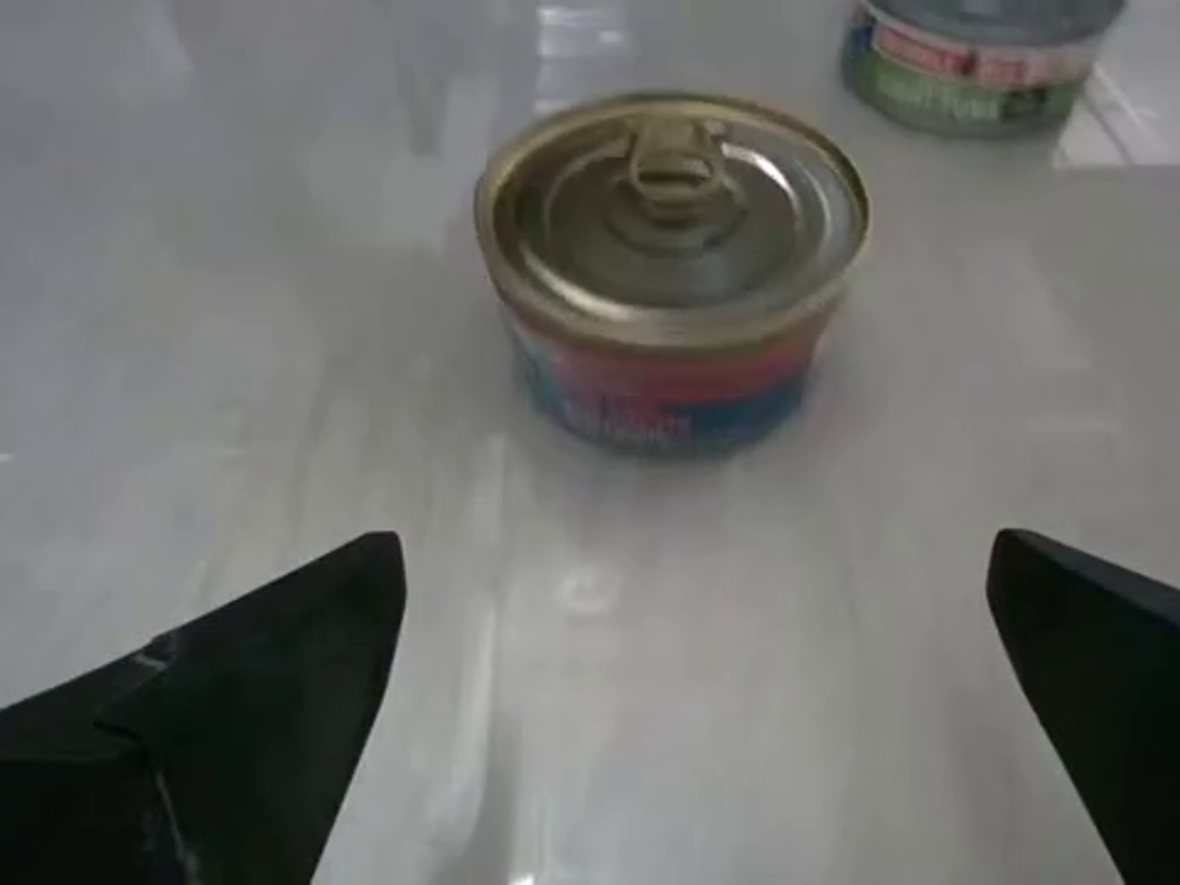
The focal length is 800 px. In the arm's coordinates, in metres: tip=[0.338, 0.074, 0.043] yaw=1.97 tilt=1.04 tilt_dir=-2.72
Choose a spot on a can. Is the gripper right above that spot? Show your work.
Can: pixel (674, 205)
Where the gripper would land: (708, 733)
Gap right in the image ≈ -0.005 m
Gap up in the image ≈ 0.099 m
Image right, in the arm's axes = (cos(yaw), sin(yaw)) = (cos(1.97), sin(1.97)) = (-0.389, 0.921)
Image up, in the arm's axes = (-sin(yaw), cos(yaw)) = (-0.921, -0.389)
Move = gap right · image right + gap up · image up = -0.005 · (-0.389, 0.921) + 0.099 · (-0.921, -0.389) = (-0.089, -0.043) m
Target = tip + move = (0.338, 0.074) + (-0.089, -0.043) = (0.249, 0.031) m
Distance to move = √((-0.089)² + (-0.043)²) = 0.099 m
Lined up (within 0.02 m)? 0.099 ≥ 0.02, so no
